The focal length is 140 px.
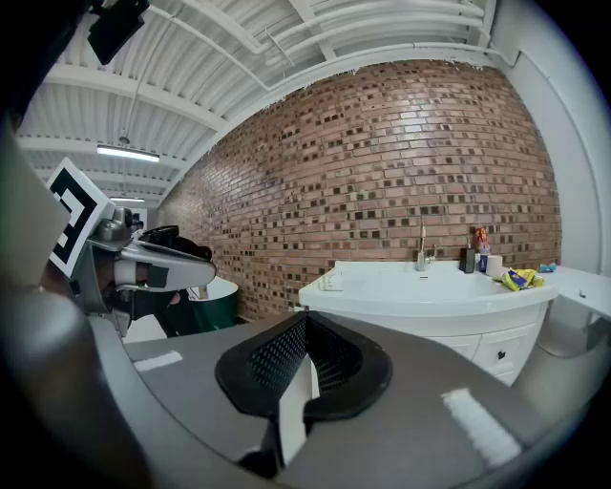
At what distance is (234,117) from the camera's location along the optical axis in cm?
154.3

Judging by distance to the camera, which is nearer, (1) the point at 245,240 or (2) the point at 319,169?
(2) the point at 319,169

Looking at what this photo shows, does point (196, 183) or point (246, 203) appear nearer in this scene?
point (246, 203)

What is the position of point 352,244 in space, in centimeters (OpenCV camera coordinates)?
(29.2, 2.0, 88.6)

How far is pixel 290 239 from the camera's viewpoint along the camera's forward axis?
110.6 centimetres

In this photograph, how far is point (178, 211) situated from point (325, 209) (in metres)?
3.476

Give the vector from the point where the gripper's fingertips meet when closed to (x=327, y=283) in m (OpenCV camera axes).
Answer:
(0.088, 0.105, 0.424)

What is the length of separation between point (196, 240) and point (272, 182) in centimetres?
176.1

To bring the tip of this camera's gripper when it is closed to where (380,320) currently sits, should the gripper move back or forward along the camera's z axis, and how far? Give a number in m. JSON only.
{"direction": "forward", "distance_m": 0.266}

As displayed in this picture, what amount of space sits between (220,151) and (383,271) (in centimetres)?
240.4

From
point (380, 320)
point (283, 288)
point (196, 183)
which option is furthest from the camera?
point (196, 183)

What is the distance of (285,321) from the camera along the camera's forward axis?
90 millimetres

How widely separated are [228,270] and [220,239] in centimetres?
40.5

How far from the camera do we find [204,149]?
6.399 feet

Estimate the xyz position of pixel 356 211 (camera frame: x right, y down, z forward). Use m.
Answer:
(0.314, -0.191, 0.866)

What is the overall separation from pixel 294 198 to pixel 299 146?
0.445 m

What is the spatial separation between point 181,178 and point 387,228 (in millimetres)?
4063

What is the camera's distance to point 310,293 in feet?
1.597

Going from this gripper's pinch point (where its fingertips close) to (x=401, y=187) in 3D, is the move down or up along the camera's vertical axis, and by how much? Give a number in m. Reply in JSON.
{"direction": "up", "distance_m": 0.374}

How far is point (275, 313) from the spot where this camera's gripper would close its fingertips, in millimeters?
1291

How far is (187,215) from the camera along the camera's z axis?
7.246ft

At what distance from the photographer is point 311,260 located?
1026mm

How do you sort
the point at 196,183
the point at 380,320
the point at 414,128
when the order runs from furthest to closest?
1. the point at 196,183
2. the point at 414,128
3. the point at 380,320

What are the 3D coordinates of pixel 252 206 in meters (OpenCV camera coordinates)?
(-0.520, -0.336, 1.306)

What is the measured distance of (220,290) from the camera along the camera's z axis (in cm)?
137.5

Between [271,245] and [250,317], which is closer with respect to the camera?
[271,245]

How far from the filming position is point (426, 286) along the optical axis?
0.510 metres
